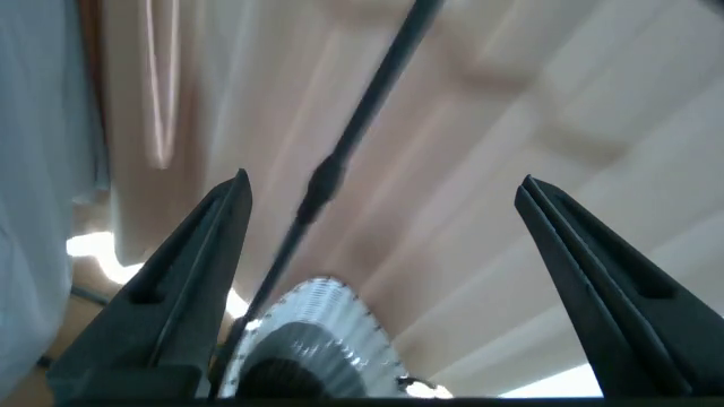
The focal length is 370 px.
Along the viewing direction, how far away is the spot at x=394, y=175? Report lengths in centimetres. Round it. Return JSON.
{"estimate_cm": 67}
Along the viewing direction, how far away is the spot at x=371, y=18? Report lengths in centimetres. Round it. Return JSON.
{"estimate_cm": 47}
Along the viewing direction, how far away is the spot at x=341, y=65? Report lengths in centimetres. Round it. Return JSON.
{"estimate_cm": 53}
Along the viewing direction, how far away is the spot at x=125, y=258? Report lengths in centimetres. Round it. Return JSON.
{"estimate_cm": 96}
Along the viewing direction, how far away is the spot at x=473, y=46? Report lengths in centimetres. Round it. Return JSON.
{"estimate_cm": 50}
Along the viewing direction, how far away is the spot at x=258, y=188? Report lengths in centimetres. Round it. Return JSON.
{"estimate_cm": 75}
